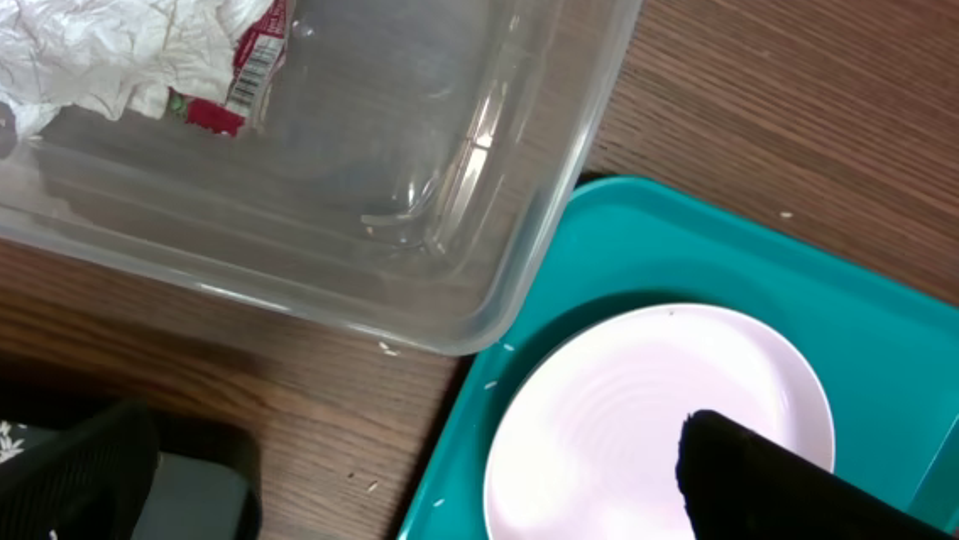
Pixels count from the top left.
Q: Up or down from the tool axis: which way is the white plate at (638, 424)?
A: down
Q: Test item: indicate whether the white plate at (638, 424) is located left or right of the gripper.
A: right
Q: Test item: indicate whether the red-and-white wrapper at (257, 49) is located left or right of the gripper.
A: left
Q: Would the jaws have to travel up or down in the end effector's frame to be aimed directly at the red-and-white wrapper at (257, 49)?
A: up
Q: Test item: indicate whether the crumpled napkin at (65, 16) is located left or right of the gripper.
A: left
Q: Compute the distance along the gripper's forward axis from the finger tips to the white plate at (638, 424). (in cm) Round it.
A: approx. 15 cm
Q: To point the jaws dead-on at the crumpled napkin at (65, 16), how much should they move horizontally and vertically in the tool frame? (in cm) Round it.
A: left 13 cm, then up 6 cm
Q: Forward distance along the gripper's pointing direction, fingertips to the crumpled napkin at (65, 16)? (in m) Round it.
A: approx. 0.14 m
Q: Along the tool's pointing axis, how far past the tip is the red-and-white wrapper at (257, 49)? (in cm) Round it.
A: approx. 15 cm
